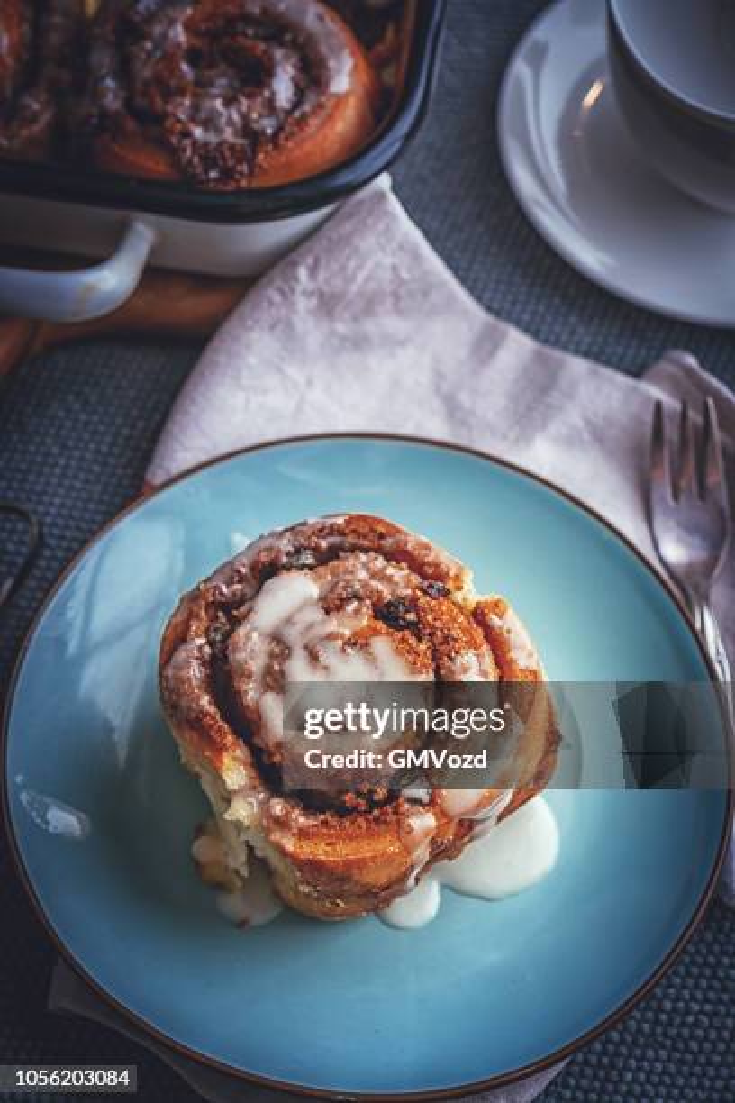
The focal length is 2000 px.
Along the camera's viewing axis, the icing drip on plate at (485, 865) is 511 millimeters out.
